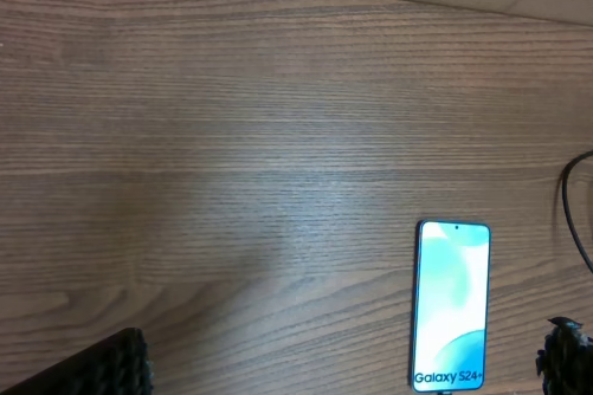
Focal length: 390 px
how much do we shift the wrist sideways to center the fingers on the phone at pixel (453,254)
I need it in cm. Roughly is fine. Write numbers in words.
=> right eleven centimetres
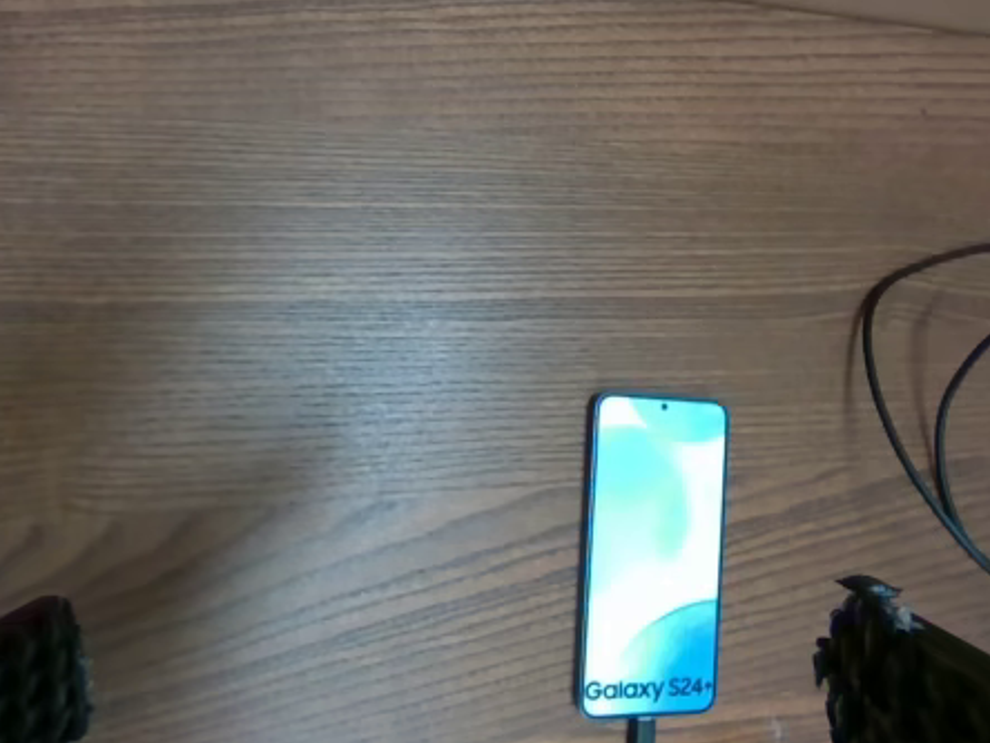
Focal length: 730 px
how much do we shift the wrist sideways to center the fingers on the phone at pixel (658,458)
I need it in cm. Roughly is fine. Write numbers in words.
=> right eleven centimetres
